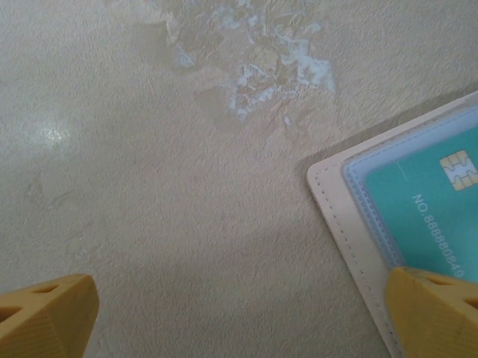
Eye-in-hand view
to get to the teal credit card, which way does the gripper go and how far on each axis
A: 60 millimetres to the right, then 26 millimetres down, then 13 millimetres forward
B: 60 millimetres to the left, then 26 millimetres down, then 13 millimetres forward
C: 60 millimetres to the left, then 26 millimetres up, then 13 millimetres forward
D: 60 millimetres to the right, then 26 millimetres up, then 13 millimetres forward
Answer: D
